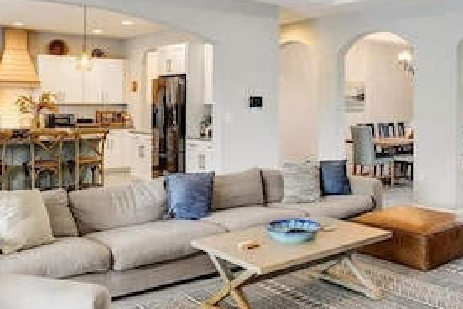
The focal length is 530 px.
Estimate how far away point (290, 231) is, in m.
3.611
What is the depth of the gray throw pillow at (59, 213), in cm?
386.3
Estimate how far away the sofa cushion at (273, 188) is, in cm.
522.7
